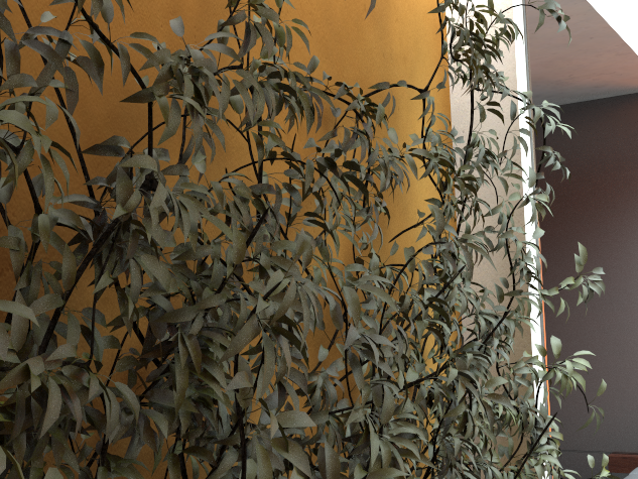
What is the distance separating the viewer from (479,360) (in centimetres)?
260

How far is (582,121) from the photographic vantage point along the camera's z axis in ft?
20.5

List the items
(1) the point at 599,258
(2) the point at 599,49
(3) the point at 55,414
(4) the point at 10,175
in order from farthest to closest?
(1) the point at 599,258 > (2) the point at 599,49 > (4) the point at 10,175 > (3) the point at 55,414

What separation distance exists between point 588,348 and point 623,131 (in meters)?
1.48

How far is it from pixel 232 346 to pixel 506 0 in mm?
2415

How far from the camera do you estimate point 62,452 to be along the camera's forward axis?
1257 millimetres

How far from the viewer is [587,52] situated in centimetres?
505

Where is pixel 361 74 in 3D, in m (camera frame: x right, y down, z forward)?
(0.13, -0.49, 2.69)

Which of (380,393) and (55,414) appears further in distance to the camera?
(380,393)

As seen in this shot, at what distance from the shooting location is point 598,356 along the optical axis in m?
6.10

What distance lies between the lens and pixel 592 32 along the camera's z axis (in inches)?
184

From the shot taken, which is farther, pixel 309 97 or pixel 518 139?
pixel 518 139

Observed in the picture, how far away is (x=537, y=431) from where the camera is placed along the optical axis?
2.78 m

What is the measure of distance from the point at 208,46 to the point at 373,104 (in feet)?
3.37

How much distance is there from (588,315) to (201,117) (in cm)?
509

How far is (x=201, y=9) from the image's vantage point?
2027 mm

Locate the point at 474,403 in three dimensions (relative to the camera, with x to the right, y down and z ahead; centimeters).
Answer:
(46, 49, 264)

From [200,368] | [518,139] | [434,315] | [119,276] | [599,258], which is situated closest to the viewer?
[200,368]

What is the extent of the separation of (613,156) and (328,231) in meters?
4.74

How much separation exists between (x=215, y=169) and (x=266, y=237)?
31 cm

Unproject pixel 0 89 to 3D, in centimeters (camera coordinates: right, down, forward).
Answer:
(-42, -20, 119)

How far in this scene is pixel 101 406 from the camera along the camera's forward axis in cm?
165
